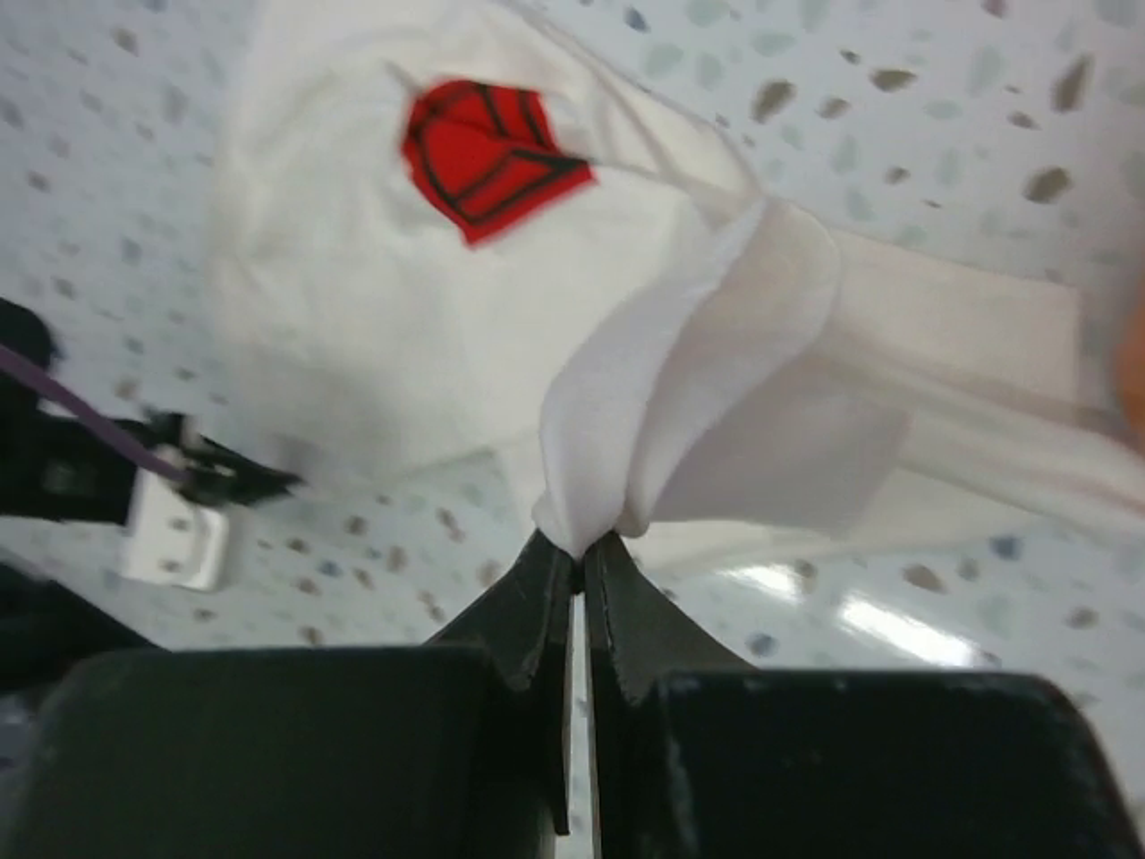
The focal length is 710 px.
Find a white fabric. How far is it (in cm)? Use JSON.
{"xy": [845, 442], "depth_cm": 36.3}
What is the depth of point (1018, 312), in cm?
34.0
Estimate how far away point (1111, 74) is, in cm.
31.8
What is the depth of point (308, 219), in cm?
48.7
